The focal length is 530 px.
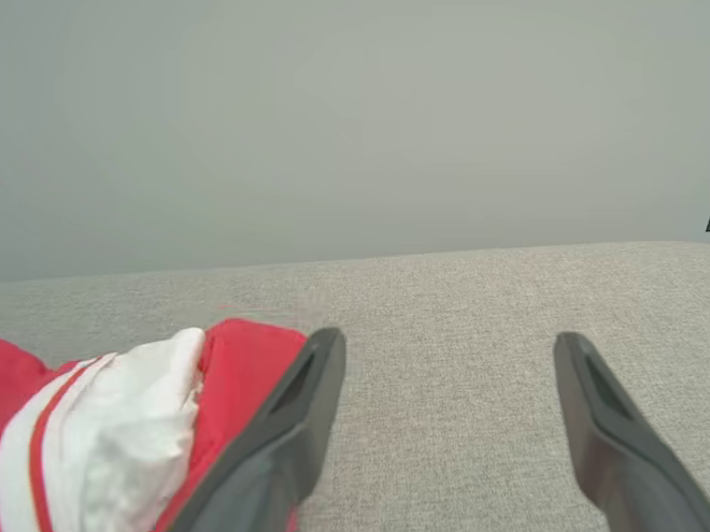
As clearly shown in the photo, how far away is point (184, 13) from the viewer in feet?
1.635

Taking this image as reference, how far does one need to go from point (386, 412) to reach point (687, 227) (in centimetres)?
49.6

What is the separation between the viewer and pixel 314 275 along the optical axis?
1.238 ft

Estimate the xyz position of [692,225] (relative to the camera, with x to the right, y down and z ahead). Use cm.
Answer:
(38.2, -4.8, 55.5)

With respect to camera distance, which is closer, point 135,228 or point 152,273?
point 152,273

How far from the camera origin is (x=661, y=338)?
271mm

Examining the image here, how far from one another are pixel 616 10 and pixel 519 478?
0.445m

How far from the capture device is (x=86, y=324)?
0.334 meters

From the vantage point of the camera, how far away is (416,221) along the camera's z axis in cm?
58.0

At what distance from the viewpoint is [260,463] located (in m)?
0.076

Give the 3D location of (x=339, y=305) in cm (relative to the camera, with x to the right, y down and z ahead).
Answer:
(-0.9, 2.5, 33.0)

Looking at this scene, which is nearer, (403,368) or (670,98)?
(403,368)

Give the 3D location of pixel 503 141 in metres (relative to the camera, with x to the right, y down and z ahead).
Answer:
(0.151, -0.127, 0.528)

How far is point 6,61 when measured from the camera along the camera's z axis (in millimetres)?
535

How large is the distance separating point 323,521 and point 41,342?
0.211m

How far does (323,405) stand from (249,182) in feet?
1.658

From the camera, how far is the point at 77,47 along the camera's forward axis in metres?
0.523

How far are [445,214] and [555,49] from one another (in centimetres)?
19.3

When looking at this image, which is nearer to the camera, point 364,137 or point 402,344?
point 402,344

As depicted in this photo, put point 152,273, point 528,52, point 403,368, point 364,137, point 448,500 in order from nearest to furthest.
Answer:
1. point 448,500
2. point 403,368
3. point 152,273
4. point 528,52
5. point 364,137

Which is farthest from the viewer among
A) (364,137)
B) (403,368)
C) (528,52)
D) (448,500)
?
(364,137)

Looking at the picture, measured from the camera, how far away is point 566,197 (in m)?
0.551

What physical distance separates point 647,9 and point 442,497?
47.5cm
